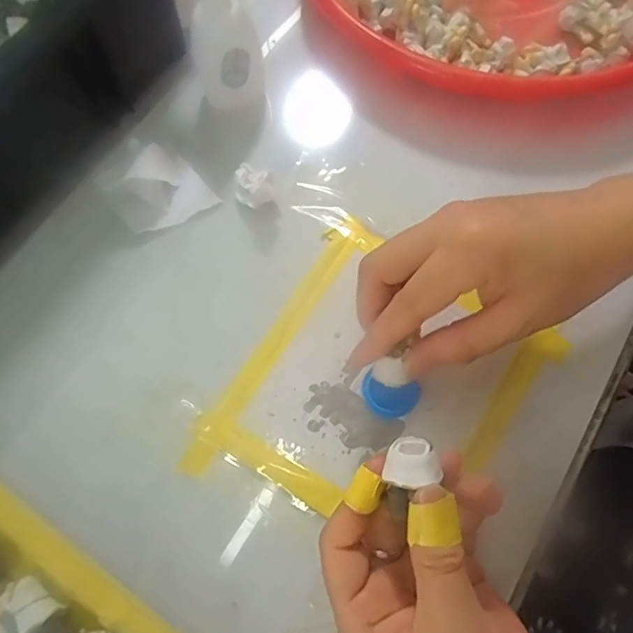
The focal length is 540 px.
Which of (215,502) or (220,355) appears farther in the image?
(220,355)

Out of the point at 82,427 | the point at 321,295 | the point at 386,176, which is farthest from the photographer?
the point at 386,176

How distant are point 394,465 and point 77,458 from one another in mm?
164

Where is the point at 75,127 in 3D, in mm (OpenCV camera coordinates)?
(-156, -122, 350)

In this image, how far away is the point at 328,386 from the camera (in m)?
0.291

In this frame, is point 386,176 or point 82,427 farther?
point 386,176

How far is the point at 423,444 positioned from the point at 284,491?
0.089 m

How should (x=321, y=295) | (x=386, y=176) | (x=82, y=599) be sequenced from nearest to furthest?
(x=82, y=599), (x=321, y=295), (x=386, y=176)

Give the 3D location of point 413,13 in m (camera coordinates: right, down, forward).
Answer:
(0.065, -0.202, 0.361)

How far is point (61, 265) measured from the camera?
328mm

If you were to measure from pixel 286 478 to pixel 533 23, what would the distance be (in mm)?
353

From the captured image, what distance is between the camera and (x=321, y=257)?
32.2 centimetres

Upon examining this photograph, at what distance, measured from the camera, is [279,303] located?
0.315m

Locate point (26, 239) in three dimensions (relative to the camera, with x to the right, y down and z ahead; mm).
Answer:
(-181, -48, 338)

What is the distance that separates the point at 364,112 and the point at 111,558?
29.4cm

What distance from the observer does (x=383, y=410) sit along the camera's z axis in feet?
0.921

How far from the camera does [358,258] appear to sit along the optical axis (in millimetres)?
318

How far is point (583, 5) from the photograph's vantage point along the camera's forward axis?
1.209ft

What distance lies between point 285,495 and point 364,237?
0.499 ft

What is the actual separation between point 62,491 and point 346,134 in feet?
0.874

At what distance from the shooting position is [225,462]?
0.276 meters

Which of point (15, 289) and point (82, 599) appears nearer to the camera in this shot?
point (82, 599)

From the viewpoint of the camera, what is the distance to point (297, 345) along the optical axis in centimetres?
30.3
